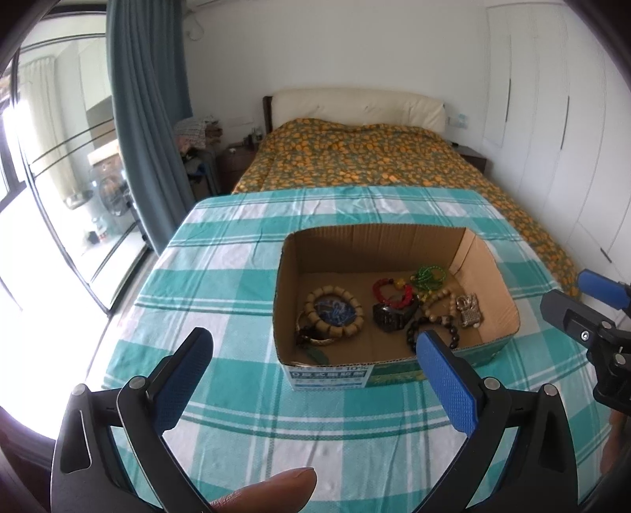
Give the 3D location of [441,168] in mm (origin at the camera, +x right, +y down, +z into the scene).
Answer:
(928, -671, 1503)

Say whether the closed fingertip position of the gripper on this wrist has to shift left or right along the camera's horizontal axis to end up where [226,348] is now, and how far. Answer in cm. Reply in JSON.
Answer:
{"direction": "left", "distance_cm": 12.0}

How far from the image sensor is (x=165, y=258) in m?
0.46

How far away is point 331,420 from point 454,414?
212mm

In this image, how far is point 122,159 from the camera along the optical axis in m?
1.12

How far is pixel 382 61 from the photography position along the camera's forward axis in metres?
1.64

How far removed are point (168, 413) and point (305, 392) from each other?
0.750 feet

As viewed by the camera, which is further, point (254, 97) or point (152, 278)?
point (254, 97)

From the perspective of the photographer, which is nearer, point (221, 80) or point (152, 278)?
point (152, 278)

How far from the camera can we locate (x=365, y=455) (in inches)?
7.74

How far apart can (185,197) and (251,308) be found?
170.2 cm

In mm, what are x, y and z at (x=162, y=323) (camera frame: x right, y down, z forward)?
(-248, 103, 338)

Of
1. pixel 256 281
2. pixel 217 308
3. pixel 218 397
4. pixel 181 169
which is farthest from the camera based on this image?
pixel 181 169

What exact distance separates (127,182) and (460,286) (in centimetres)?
182.3

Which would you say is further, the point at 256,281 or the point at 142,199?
the point at 142,199

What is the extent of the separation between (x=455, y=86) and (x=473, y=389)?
284.3cm

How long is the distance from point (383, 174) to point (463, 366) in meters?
1.53

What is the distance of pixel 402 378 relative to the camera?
24.2 cm

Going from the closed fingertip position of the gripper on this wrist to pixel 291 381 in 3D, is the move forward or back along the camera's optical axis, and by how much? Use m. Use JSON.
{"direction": "forward", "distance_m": 0.109}

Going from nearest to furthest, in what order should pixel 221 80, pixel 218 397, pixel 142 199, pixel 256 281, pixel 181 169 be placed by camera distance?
pixel 218 397 → pixel 256 281 → pixel 142 199 → pixel 181 169 → pixel 221 80

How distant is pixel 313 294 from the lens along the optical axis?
34.5cm

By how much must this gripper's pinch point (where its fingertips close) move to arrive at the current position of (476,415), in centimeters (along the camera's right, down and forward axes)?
(5.2, 1.4, -7.8)

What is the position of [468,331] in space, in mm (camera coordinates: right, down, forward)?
(225, 102, 292)

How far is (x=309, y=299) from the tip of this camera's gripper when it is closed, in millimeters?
207

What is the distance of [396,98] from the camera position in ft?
5.82

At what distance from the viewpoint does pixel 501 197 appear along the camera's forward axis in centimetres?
116.8

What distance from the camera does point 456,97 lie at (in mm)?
1782
